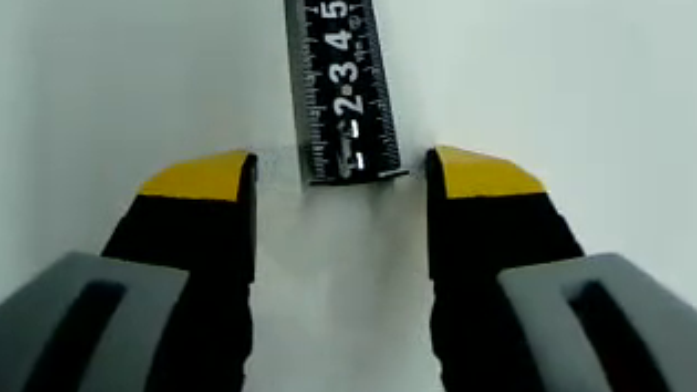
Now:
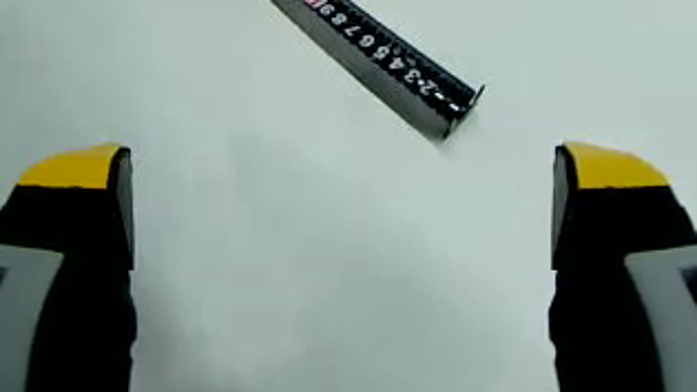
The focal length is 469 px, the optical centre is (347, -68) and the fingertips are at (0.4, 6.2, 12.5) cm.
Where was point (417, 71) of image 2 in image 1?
[356, 67]
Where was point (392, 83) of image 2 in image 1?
[308, 60]
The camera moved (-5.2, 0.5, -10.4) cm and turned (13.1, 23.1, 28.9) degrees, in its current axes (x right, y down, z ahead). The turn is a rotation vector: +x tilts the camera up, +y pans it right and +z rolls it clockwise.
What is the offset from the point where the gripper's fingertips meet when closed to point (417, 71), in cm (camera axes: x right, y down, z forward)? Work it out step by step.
In image 1: (356, 67)
Lens distortion: small
With the camera's turn undone = (356, 67) rotated by (-13.1, -23.1, -28.9) degrees = (264, 226)
Parallax in y = 226 - 71 = 155 px
Pixels from centre = 226 - (-68) = 294 px
Depth = (focal length * move down - pixels from centre * move ahead) / parallax = (469 * 0.5 - 294 * (-10.4)) / 155 = (234.5 - (-3057.6)) / 155 = 3292.1 / 155 = 21.2 cm
Right of the camera ≈ 3.3 cm
Down from the camera ≈ 6.6 cm
From the fingertips = (right, down, depth) - fingertips = (3.3, 6.6, 21.2) - (0.4, 6.2, 12.5) = (2.9, 0.4, 8.7) cm
If I closed now, would that point be between the fingertips? no
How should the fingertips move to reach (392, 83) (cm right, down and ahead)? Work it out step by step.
In image 1: (308, 60)
Lens distortion: small
With the camera's turn undone = (308, 60) rotated by (-13.1, -23.1, -28.9) degrees = (209, 258)
Parallax in x = 209 - 392 = -183 px
Pixels from centre = 209 - 347 = -138 px
Depth = (focal length * move right - pixels from centre * move ahead) / parallax = (469 * (-5.2) - (-138) * (-10.4)) / (-183) = (-2438.8 - 1435.2) / (-183) = -3874 / (-183) = 21.2 cm
Right of the camera ≈ 2.1 cm
Down from the camera ≈ 7.1 cm
From the fingertips = (right, down, depth) - fingertips = (2.1, 7.1, 21.2) - (0.4, 6.2, 12.5) = (1.7, 0.9, 8.7) cm
If I closed now, would that point be between the fingertips? no
